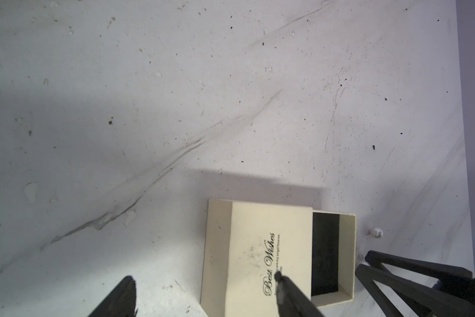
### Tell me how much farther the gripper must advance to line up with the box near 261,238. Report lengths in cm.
4.5 cm

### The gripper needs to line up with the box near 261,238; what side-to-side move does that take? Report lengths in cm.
3.7 cm to the right

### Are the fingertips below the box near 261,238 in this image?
yes

